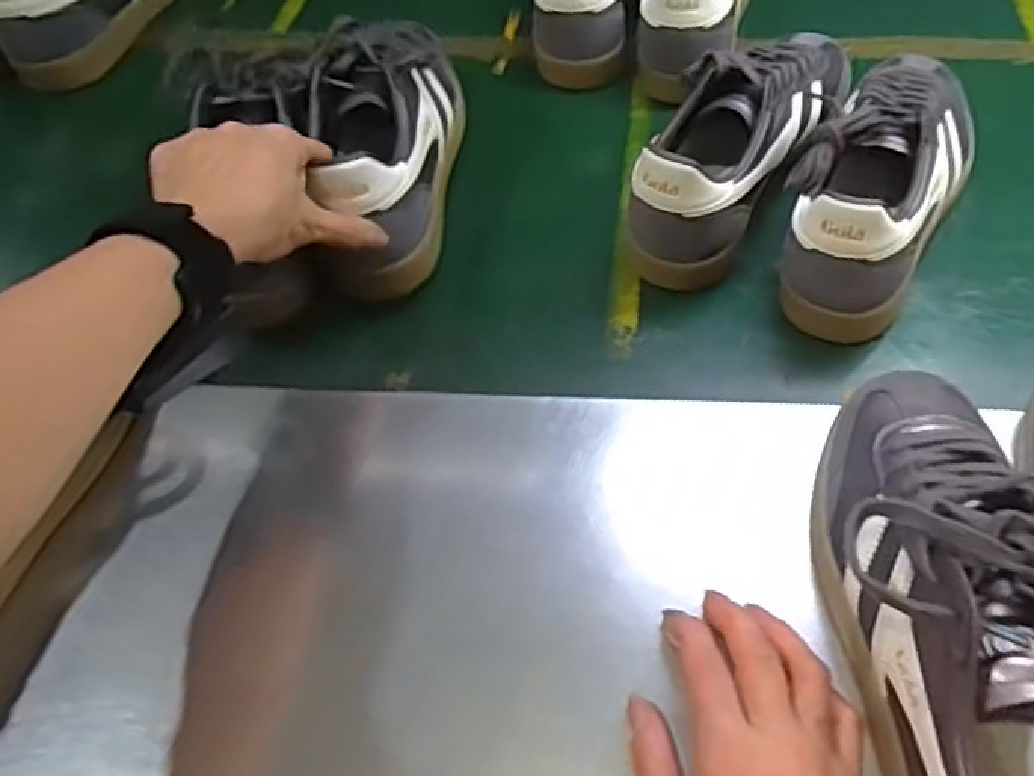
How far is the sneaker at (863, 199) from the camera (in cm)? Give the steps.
Edges: (942, 62), (799, 332)
Actual size across the line of sight ≈ 20.7 cm
Size in pixels = √((942 - 799)² + (332 - 62)²) = 306 px
Focal length ≈ 840 px
Distance = focal length · actual size / size in pixels = 840 · 20.7 / 306 = 56.8 cm
